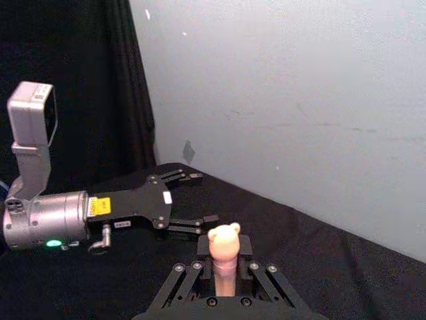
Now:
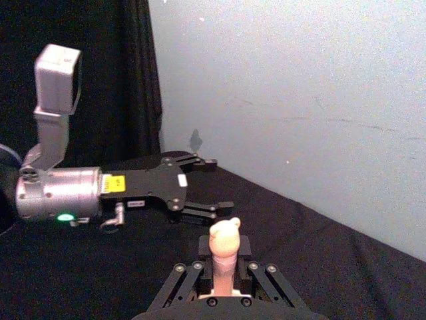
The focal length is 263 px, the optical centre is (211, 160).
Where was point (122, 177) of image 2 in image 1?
[108, 199]
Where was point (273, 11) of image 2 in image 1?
[251, 22]
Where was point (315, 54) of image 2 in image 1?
[293, 61]
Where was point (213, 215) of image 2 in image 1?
[198, 230]
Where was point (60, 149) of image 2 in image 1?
[42, 178]
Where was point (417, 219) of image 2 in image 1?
[405, 217]
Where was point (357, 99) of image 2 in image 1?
[336, 102]
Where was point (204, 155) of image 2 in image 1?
[197, 165]
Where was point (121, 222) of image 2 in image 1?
[108, 244]
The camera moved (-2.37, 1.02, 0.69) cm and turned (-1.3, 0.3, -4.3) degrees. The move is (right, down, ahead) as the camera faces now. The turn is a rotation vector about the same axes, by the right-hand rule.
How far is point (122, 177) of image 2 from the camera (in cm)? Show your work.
Same point in image 1: (108, 199)
Lens distortion: small
With the camera's turn undone = (108, 199) rotated by (1.3, -0.3, 4.3) degrees = (104, 185)
Disparity in x = 104 - 122 = -18 px
Pixels from centre = 104 - 211 = -107 px
Depth = (focal length · move right - pixels from centre · move ahead) / disparity = (263 · (-2.37) - (-107) · 0.69) / (-18) = (-623.31 - (-73.83)) / (-18) = -549.48 / (-18) = 30.5 cm
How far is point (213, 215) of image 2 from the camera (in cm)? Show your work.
Same point in image 1: (198, 230)
Lens distortion: small
With the camera's turn undone = (198, 230) rotated by (1.3, -0.3, 4.3) degrees = (192, 222)
Disparity in x = 192 - 213 = -21 px
Pixels from centre = 192 - 211 = -19 px
Depth = (focal length · move right - pixels from centre · move ahead) / disparity = (263 · (-2.37) - (-19) · 0.69) / (-21) = (-623.31 - (-13.11)) / (-21) = -610.2 / (-21) = 29.1 cm
